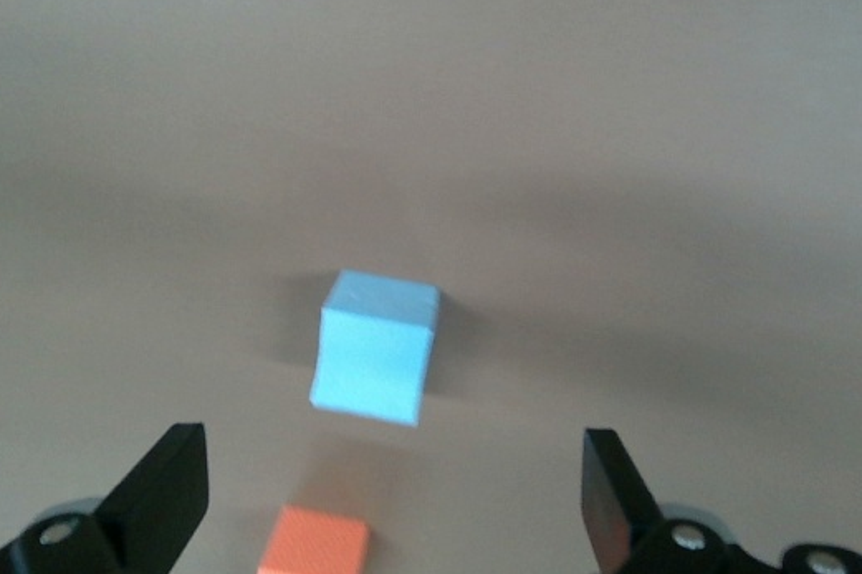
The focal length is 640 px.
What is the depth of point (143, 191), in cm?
38.8
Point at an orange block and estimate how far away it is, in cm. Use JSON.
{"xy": [311, 559], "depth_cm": 41.3}
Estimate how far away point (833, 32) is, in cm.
35.2
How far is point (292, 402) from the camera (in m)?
0.423
